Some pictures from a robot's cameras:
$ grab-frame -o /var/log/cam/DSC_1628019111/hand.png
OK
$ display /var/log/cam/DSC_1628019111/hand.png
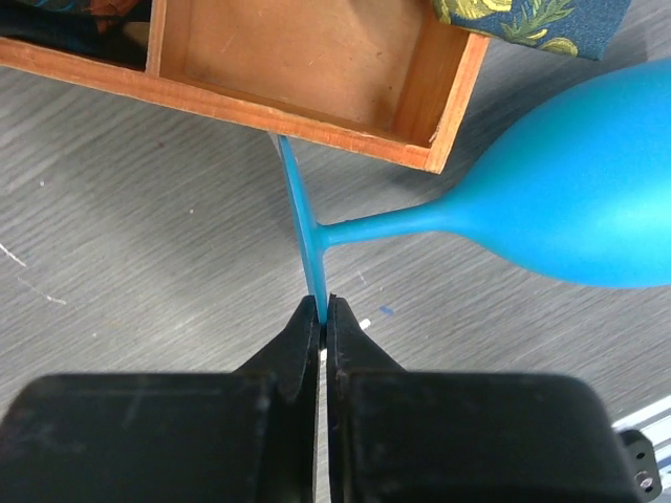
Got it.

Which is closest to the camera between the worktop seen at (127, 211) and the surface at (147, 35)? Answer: The surface at (147, 35)
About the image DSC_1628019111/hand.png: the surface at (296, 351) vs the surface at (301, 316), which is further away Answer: The surface at (301, 316)
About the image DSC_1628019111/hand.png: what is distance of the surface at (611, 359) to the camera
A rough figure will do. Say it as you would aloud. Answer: Twenty-four centimetres
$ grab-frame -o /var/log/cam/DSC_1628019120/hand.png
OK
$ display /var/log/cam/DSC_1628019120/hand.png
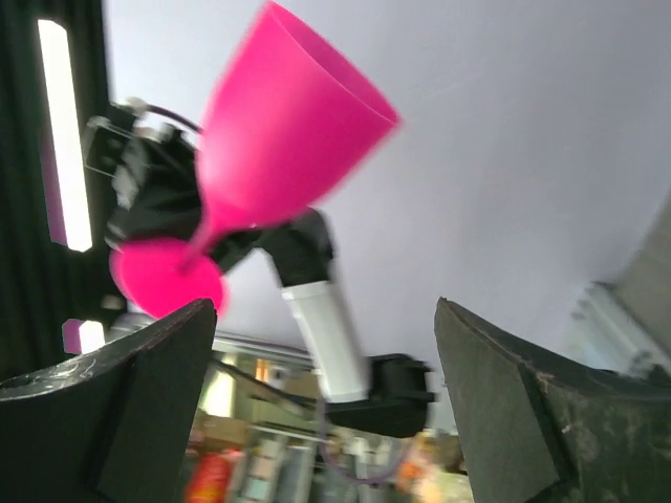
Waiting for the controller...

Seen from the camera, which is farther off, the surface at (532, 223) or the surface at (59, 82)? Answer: The surface at (59, 82)
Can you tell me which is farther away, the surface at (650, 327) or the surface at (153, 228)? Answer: The surface at (650, 327)
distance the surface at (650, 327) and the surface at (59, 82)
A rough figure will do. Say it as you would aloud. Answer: Two hundred forty-four centimetres
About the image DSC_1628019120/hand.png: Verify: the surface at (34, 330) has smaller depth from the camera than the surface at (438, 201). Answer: No
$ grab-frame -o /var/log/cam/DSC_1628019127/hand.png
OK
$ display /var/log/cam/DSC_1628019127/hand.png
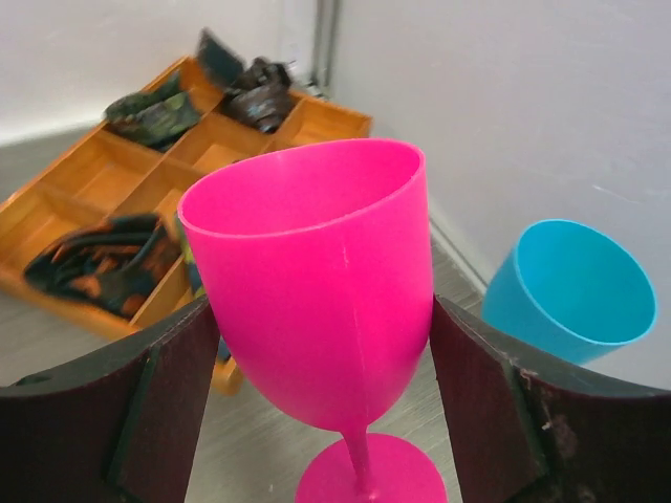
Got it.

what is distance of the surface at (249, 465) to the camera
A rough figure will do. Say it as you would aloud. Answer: Thirty-one centimetres
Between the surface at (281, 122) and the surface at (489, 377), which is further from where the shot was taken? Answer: The surface at (281, 122)
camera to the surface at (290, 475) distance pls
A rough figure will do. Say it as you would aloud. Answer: Thirty-one centimetres
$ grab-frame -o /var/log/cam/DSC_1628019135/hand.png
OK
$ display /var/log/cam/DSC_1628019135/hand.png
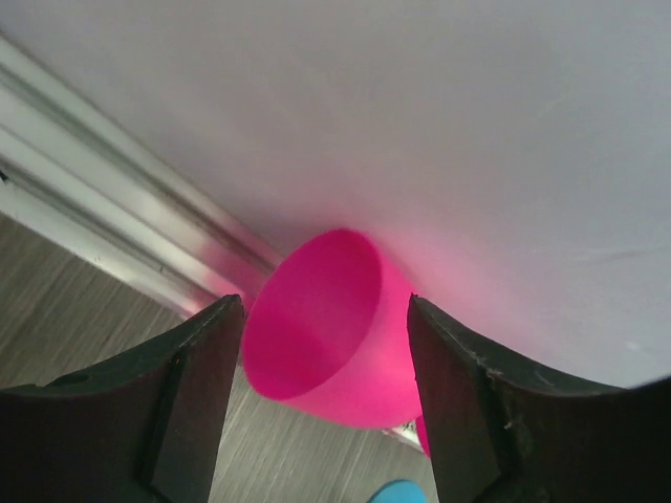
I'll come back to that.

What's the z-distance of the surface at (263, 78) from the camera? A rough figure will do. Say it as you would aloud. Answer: Thirteen centimetres
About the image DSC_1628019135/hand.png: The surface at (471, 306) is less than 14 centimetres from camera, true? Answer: No
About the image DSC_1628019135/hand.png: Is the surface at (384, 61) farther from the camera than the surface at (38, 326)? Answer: No
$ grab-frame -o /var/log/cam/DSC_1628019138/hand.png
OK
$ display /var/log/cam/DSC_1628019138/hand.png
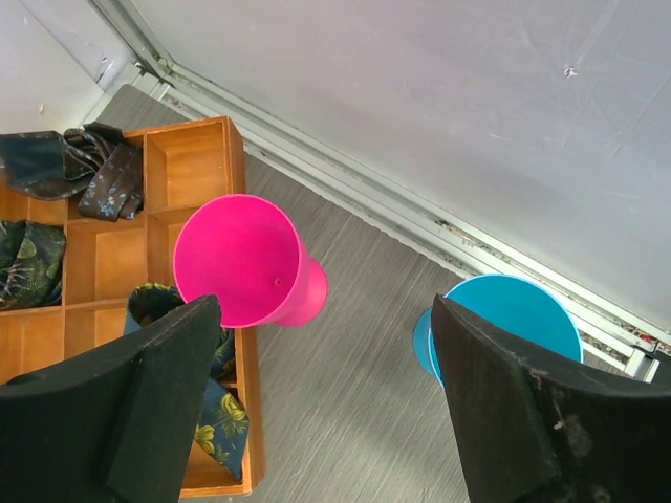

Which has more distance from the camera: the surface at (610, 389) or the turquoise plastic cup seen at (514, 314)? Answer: The turquoise plastic cup seen at (514, 314)
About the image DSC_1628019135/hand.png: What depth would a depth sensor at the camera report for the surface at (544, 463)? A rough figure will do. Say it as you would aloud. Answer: Six centimetres
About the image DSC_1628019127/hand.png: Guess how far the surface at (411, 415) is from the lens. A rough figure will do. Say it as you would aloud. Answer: Thirty-four centimetres
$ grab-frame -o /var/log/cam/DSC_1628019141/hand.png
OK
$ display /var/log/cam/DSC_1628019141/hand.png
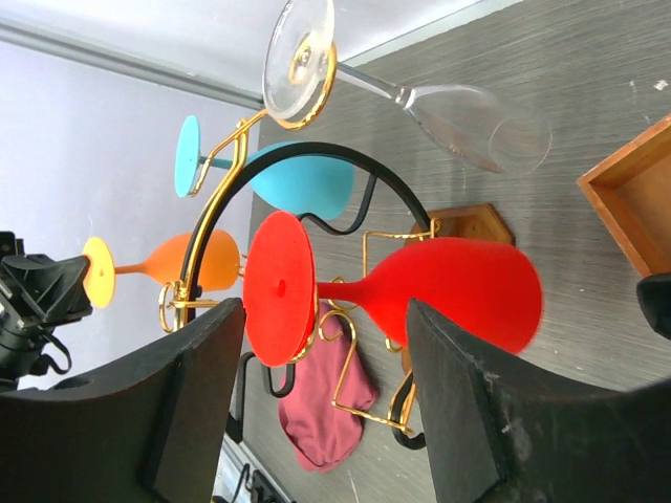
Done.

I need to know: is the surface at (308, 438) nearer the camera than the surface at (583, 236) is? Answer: No
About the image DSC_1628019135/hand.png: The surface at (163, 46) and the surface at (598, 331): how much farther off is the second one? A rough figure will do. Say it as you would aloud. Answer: Four centimetres
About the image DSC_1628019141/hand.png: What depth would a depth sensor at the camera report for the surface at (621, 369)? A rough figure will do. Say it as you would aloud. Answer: Thirty-one centimetres
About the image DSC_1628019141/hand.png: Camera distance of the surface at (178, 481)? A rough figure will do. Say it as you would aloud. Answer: Nine centimetres
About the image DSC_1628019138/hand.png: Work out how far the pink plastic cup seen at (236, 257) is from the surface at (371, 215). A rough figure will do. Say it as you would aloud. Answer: Eighteen centimetres
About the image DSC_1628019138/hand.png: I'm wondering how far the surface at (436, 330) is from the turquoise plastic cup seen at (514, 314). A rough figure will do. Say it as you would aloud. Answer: Fifteen centimetres
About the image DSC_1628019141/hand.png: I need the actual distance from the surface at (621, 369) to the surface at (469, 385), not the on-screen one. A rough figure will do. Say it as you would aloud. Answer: Thirty centimetres
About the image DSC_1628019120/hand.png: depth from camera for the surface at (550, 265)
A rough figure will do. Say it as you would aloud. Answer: Seventy-eight centimetres
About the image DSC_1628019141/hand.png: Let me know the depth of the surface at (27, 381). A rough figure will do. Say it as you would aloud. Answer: Seventy-four centimetres
